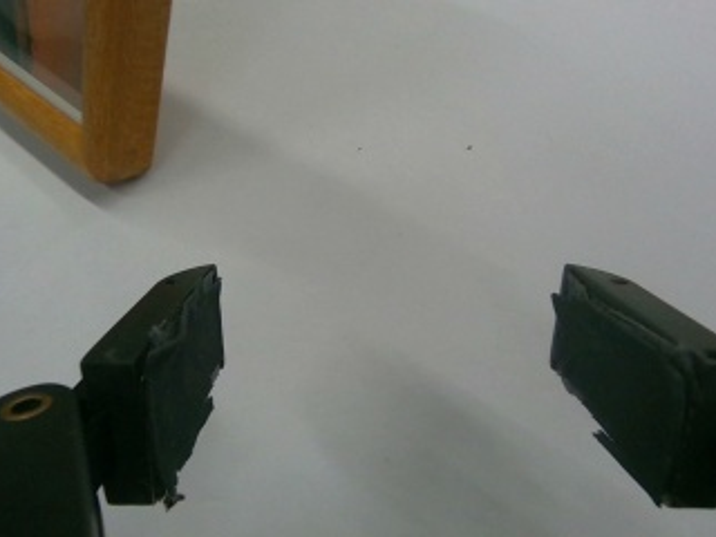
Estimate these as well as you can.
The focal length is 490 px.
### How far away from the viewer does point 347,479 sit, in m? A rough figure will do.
0.12

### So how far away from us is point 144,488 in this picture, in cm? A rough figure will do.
7

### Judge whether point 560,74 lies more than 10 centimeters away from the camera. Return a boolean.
True

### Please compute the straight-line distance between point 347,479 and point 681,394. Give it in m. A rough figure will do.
0.08

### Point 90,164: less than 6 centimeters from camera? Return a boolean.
False

